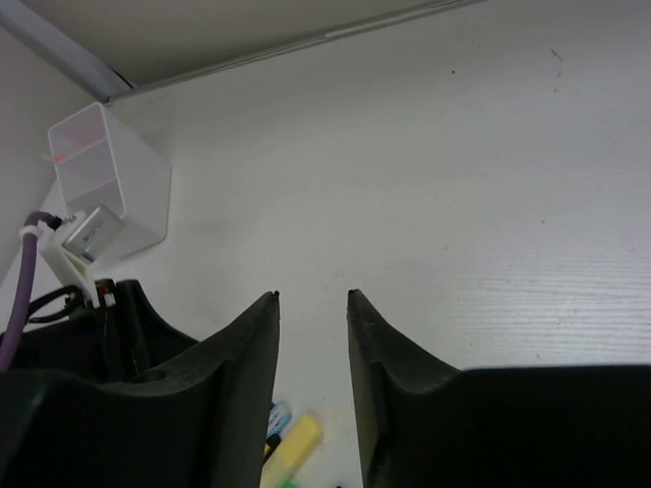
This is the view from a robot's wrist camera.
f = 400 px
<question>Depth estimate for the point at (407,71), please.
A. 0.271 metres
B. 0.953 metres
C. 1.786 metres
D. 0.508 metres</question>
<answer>D</answer>
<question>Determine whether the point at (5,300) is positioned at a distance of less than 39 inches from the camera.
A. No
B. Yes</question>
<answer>B</answer>
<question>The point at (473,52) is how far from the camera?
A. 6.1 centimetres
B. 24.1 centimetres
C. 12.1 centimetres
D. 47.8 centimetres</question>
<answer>D</answer>
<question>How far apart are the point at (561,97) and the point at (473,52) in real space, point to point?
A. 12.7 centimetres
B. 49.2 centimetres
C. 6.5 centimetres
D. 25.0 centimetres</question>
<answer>A</answer>
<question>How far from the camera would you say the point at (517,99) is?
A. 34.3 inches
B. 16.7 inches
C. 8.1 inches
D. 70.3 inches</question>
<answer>B</answer>
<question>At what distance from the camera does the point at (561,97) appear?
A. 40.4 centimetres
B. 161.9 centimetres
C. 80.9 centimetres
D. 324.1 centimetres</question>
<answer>A</answer>
